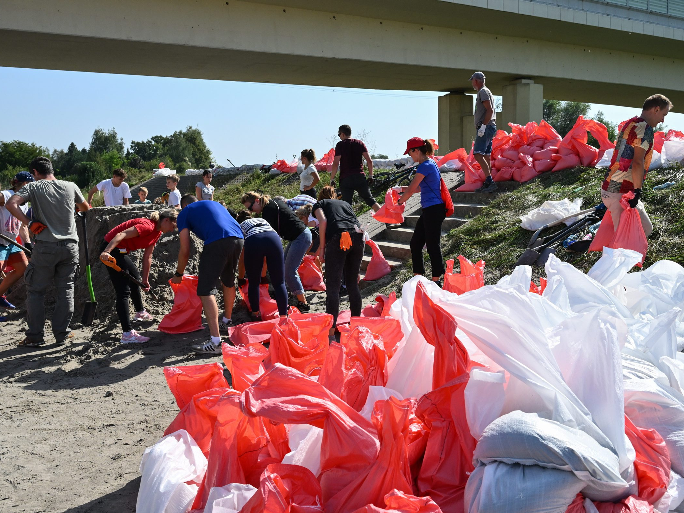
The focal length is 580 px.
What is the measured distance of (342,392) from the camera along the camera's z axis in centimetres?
224

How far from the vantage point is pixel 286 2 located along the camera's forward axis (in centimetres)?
1270

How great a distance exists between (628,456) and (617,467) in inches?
2.8

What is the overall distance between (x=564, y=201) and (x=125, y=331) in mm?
4416

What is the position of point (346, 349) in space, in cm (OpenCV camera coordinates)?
(2, 38, 240)

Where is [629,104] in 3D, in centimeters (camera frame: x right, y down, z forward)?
(1112, -590, 2140)

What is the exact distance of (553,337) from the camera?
6.87 ft

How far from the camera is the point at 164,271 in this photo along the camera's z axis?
6308mm

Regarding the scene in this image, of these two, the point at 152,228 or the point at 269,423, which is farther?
the point at 152,228

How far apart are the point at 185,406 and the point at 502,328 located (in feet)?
4.64

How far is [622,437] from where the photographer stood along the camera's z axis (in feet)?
5.63

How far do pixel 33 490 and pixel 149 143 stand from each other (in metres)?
61.1

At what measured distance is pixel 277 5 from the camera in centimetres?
1287

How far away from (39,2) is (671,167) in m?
10.8

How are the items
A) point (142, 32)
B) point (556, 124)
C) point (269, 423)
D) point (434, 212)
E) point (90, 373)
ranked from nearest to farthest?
point (269, 423)
point (90, 373)
point (434, 212)
point (142, 32)
point (556, 124)

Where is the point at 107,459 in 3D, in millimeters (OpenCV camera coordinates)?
(-1164, 1017, 3072)

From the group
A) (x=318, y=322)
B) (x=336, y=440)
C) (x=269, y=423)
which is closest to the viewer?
(x=336, y=440)

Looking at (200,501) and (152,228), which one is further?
(152,228)

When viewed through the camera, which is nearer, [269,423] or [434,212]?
[269,423]

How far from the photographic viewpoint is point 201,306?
5.53 metres

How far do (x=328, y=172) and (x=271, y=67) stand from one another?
357 centimetres

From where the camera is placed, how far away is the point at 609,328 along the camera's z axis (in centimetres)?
188

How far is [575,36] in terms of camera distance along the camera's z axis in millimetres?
15593
